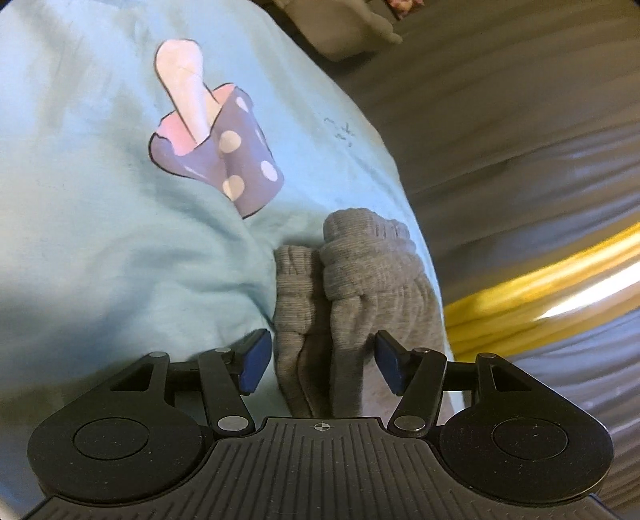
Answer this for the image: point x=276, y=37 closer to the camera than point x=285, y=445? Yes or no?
no
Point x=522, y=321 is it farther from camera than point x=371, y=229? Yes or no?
yes
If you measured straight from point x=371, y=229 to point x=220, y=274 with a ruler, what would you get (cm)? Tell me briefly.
Point x=371, y=229 and point x=220, y=274 sit about 7.9 cm from each other.
